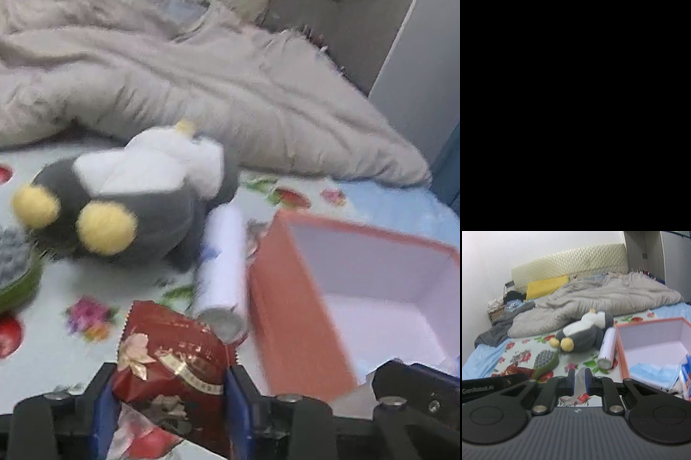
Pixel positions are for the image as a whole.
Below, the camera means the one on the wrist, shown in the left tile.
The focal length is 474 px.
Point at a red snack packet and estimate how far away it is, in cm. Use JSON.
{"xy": [175, 363], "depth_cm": 14.6}
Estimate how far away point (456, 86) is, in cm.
200.3
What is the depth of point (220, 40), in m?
1.106
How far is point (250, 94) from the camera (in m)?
0.838
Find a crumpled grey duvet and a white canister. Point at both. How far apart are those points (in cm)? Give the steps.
Crumpled grey duvet: pixel (81, 66), depth ≈ 70.0 cm
White canister: pixel (223, 268), depth ≈ 52.6 cm
Gap in the image plane ≈ 38.0 cm
Depth gap = 70.0 − 52.6 = 17.4 cm
Total distance = √(gap in the image plane² + depth gap²) = √(38.0² + 17.4²) = 41.8 cm
